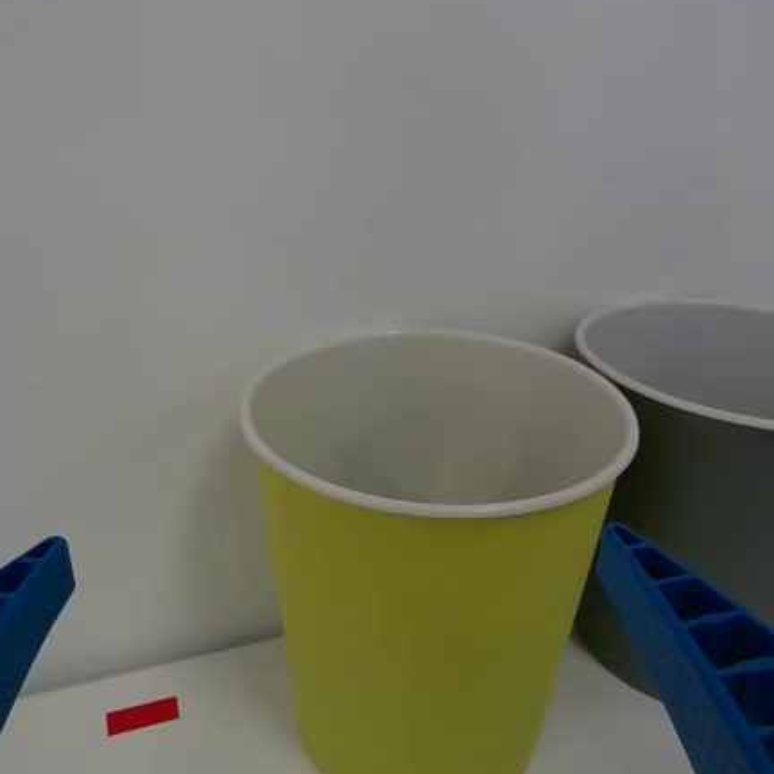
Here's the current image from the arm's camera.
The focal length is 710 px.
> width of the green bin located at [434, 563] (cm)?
About 16.8 centimeters.
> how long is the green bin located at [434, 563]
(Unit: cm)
It comes to about 28.2 centimeters.
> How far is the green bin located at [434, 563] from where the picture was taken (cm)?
The depth is 30.2 centimeters.
